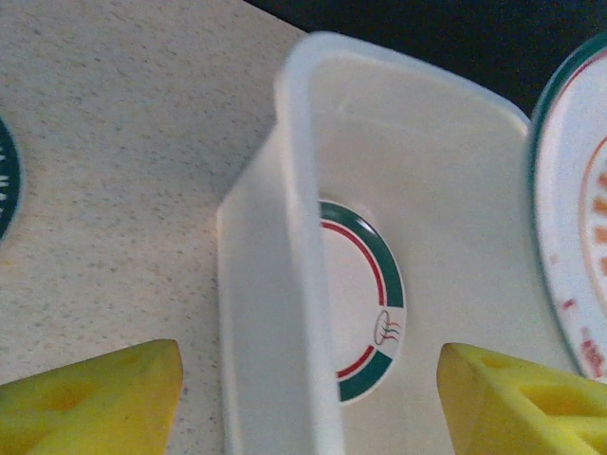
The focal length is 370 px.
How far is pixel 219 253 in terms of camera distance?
12.24 inches

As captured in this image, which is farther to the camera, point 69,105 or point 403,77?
point 69,105

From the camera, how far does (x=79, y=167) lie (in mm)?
280

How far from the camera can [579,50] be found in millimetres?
133

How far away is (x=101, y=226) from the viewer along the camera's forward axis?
10.87 inches

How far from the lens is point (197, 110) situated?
344mm

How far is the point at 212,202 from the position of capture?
327 millimetres

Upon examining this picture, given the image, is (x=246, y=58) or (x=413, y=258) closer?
(x=413, y=258)

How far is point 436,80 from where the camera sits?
0.761 feet

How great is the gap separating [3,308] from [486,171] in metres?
0.37

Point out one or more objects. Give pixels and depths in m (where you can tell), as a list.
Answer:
- bin wall (276, 285)
- dark-rimmed plate (5, 181): 0.242 m

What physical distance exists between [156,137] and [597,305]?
0.32 metres

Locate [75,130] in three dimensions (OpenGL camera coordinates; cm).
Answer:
(-17.8, 7.6, -28.6)

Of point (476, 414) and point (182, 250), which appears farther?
point (182, 250)

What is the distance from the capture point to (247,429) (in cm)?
25.0

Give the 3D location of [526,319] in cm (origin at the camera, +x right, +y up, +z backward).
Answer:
(17.4, -7.3, -28.6)

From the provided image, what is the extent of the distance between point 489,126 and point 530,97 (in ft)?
1.20

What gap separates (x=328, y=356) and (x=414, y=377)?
0.27 meters
